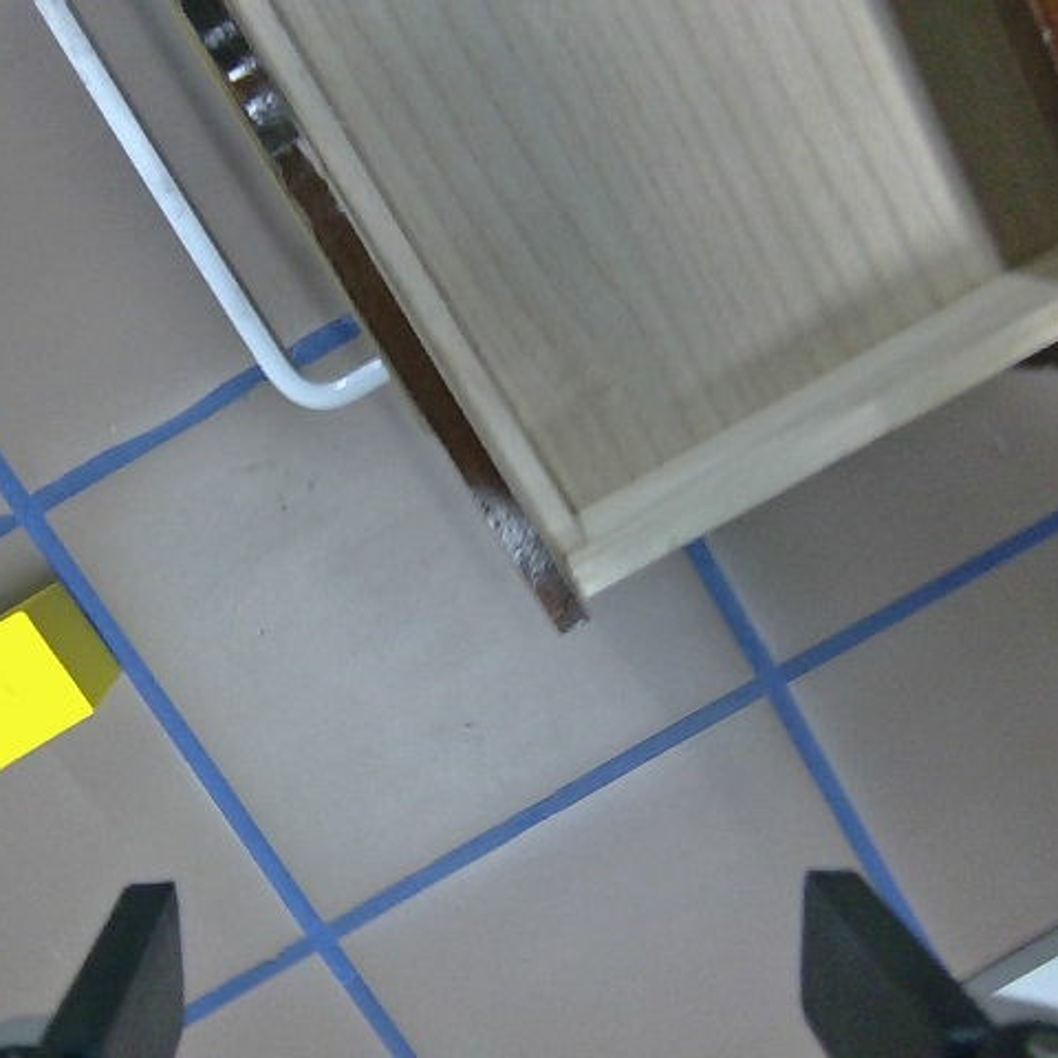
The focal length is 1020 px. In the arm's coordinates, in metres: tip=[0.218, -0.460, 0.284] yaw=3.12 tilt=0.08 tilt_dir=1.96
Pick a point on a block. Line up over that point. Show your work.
Block: pixel (29, 673)
Spot straight below the gripper: (412, 546)
Offset right in the image ~ -0.148 m
Offset up in the image ~ -0.036 m
Image right, in the arm's axes = (cos(yaw), sin(yaw)) = (cos(3.12), sin(3.12)) = (-1.000, 0.022)
Image up, in the arm's axes = (-sin(yaw), cos(yaw)) = (-0.022, -1.000)
Move = offset right * image right + offset up * image up = -0.148 * (-1.000, 0.022) + (-0.036) * (-0.022, -1.000) = (0.149, 0.033) m
New position = tip + move = (0.218, -0.460) + (0.149, 0.033) = (0.367, -0.427) m
Length of the move = sqrt(0.149**2 + 0.033**2) = 0.153 m
Lined up to begin with (within 0.02 m)? 0.153 >= 0.02, so no
